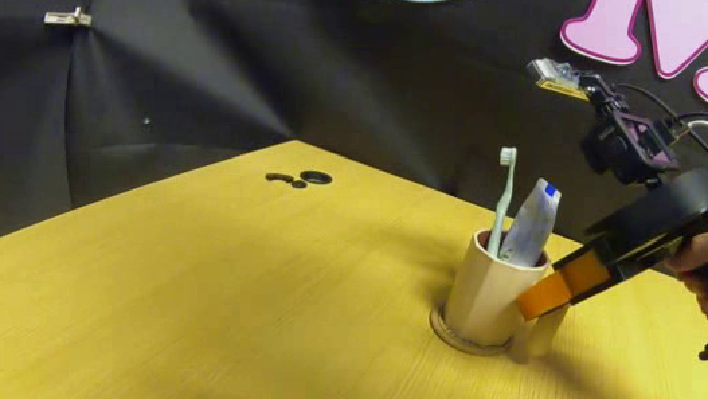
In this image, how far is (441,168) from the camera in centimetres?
74.2

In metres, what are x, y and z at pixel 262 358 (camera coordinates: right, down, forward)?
(-0.079, 0.143, 0.324)

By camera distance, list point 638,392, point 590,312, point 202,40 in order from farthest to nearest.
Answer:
point 202,40
point 590,312
point 638,392

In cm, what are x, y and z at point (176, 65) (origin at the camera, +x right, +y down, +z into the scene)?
(-34.8, -28.8, 74.2)

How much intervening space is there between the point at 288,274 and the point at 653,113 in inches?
21.66

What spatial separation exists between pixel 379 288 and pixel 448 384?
6.06 inches

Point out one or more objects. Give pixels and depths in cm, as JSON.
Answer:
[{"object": "coaster", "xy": [460, 343], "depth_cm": 37.8}, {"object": "cup", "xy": [491, 296], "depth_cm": 35.2}]

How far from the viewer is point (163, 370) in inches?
11.17

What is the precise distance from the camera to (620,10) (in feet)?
1.485

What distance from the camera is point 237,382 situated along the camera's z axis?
11.55 inches

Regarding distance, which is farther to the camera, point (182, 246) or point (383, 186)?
point (383, 186)

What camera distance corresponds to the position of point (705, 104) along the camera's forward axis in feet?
1.466

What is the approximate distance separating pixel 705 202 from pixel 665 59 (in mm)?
389

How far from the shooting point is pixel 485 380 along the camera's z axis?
1.101 ft

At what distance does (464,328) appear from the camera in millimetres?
378

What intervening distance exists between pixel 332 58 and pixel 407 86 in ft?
0.478

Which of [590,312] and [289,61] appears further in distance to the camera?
[289,61]

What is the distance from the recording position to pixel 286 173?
706 mm
